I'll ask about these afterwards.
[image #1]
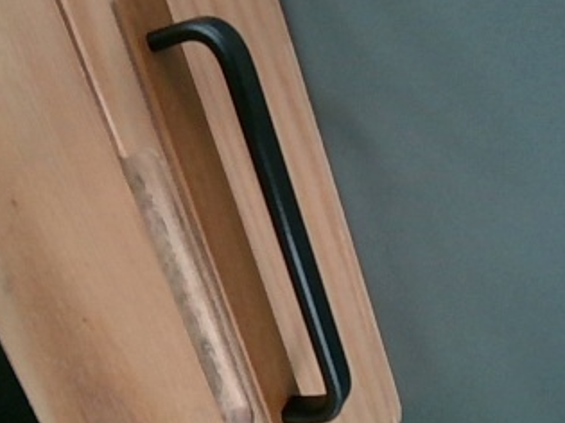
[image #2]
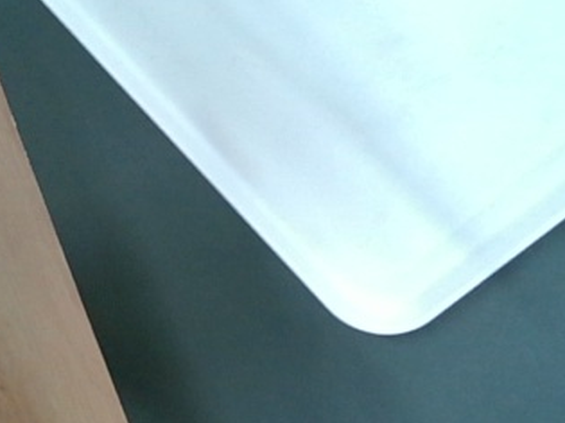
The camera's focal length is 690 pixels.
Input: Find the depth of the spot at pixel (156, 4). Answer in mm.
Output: I'd estimate 343 millimeters.
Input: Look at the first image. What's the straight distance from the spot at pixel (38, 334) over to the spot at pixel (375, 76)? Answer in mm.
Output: My estimate is 231 millimeters.
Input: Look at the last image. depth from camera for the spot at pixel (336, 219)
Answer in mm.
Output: About 341 millimeters.
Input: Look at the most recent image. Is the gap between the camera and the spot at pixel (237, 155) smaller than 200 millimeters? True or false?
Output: False
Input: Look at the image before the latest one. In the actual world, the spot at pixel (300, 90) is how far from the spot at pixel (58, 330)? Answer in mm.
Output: 213 millimeters
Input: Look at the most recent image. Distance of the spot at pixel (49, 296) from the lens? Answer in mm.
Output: I'd estimate 211 millimeters.
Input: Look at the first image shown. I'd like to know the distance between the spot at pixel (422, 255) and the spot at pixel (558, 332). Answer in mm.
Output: Just about 80 millimeters.
